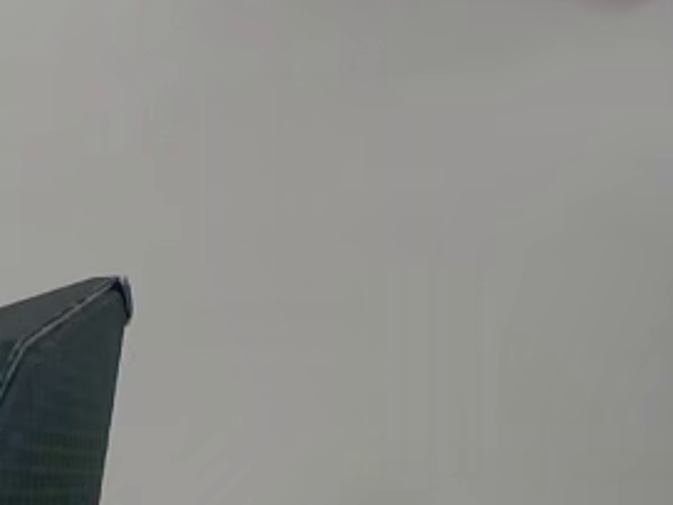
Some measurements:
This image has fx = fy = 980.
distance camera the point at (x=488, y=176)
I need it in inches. about 11.1 in
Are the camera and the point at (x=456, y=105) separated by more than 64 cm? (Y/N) N
